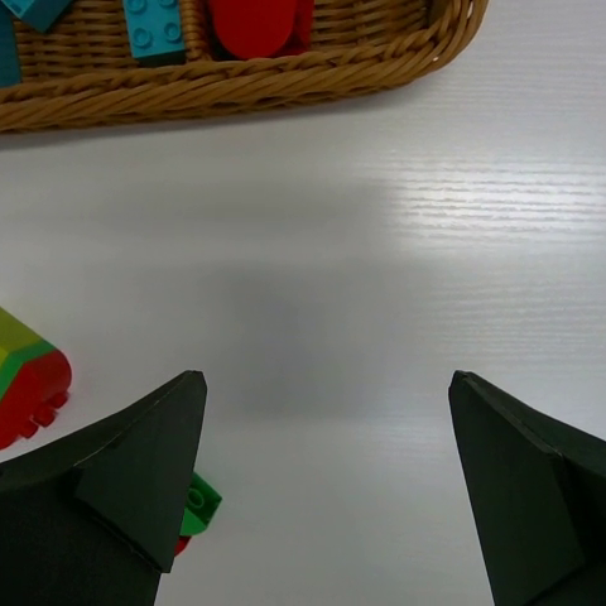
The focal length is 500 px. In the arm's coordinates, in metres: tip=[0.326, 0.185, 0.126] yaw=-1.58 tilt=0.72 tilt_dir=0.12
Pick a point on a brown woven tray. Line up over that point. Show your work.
Brown woven tray: at (66, 59)
Going straight down, the gripper lands at: (355, 311)
Offset right in the picture ≈ -0.156 m
Offset up in the picture ≈ 0.139 m
Picture right, in the arm's axes = (cos(yaw), sin(yaw)) = (cos(-1.58), sin(-1.58)) = (-0.009, -1.000)
Picture up, in the arm's axes = (-sin(yaw), cos(yaw)) = (1.000, -0.009)
Move = offset right × picture right + offset up × picture up = -0.156 × (-0.009, -1.000) + 0.139 × (1.000, -0.009) = (0.140, 0.155) m
Target = tip + move = (0.326, 0.185) + (0.140, 0.155) = (0.466, 0.340) m
Distance to move = √(0.140² + 0.155²) = 0.209 m
Already lined up (within 0.02 m)? 0.209 ≥ 0.02, so no
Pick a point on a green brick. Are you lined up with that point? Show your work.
Green brick: at (13, 362)
Going straight down, the gripper lands at: (355, 311)
Offset right in the picture ≈ -0.190 m
Offset up in the picture ≈ -0.026 m
Picture right, in the arm's axes = (cos(yaw), sin(yaw)) = (cos(-1.58), sin(-1.58)) = (-0.009, -1.000)
Picture up, in the arm's axes = (-sin(yaw), cos(yaw)) = (1.000, -0.009)
Move = offset right × picture right + offset up × picture up = -0.190 × (-0.009, -1.000) + (-0.026) × (1.000, -0.009) = (-0.024, 0.190) m
Target = tip + move = (0.326, 0.185) + (-0.024, 0.190) = (0.302, 0.375) m
Distance to move = √((-0.024)² + 0.190²) = 0.192 m
Lined up (within 0.02 m)? 0.192 ≥ 0.02, so no
